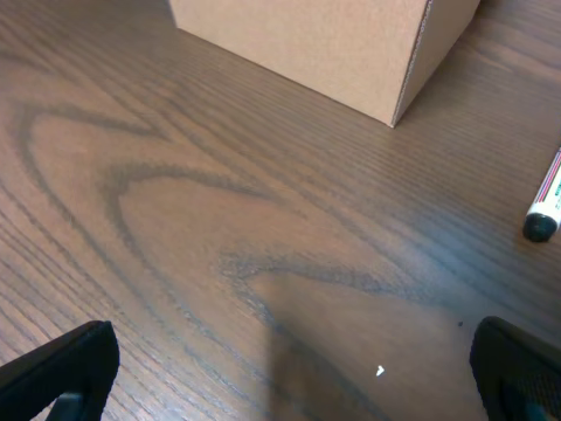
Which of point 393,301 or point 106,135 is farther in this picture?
point 106,135

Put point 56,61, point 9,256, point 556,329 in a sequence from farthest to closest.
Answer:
point 56,61 → point 9,256 → point 556,329

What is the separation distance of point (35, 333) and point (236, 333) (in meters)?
0.10

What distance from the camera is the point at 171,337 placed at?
7.28 inches

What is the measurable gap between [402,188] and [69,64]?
257 millimetres

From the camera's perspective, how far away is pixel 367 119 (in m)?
0.24

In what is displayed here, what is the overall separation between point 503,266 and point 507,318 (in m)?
0.03

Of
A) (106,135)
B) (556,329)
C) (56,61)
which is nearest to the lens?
(556,329)

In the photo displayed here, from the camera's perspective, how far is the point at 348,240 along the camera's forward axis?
204mm

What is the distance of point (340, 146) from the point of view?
9.26 inches

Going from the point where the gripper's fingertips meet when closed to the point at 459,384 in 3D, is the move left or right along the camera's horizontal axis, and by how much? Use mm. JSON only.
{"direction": "right", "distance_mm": 78}

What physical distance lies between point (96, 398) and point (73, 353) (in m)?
0.02

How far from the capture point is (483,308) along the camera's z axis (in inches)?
7.19

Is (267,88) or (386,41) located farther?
(267,88)

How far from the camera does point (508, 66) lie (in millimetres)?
264

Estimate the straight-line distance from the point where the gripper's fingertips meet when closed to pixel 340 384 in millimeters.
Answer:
91

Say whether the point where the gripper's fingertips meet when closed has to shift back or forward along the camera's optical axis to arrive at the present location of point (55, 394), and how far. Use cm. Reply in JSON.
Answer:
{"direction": "back", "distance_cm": 2.0}

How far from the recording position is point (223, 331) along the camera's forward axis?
0.607 ft

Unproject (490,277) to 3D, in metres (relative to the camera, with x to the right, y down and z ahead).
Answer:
(0.107, 0.034, 0.190)

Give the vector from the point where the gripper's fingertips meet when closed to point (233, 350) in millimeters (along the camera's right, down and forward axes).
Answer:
(-25, 32, 85)

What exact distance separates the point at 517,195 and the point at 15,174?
301 mm

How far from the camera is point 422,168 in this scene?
224 mm

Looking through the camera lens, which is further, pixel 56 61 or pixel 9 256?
pixel 56 61

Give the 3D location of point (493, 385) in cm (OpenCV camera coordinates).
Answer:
(4.8, 3.9, 8.3)

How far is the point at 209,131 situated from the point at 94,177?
0.08m

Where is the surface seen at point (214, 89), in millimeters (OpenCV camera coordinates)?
(-46, -85, 266)

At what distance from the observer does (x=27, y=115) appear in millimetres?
262
